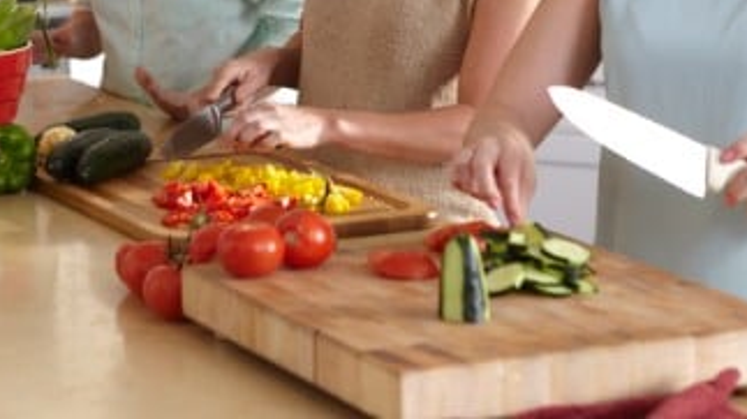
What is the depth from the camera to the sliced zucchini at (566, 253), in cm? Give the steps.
Opposite edges: (543, 240), (589, 261)
Physical size across the line of sight ≈ 4.9 cm
Apparent size = √((589 − 543)² + (261 − 240)²) = 51 px
Focal length ≈ 2270 px
Distance from the camera = focal length × physical size / apparent size = 2270 × 4.9 / 51 = 218.1 cm
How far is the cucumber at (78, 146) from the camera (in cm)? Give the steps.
Opposite edges: (105, 127), (56, 179)
Physical size across the line of sight ≈ 9.2 cm
Apparent size = √((105 − 56)² + (179 − 127)²) = 71 px
Distance from the camera = focal length × physical size / apparent size = 2270 × 9.2 / 71 = 294.1 cm
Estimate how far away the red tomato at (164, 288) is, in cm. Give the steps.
Opposite edges: (163, 263), (163, 319)
Physical size across the line of sight ≈ 5.8 cm
Apparent size = 319 − 263 = 56 px
Distance from the camera = focal length × physical size / apparent size = 2270 × 5.8 / 56 = 235.1 cm
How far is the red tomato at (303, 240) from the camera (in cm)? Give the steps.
Opposite edges: (307, 210), (307, 269)
Physical size across the line of sight ≈ 6.0 cm
Apparent size = 269 − 210 = 59 px
Distance from the camera = focal length × physical size / apparent size = 2270 × 6.0 / 59 = 230.8 cm
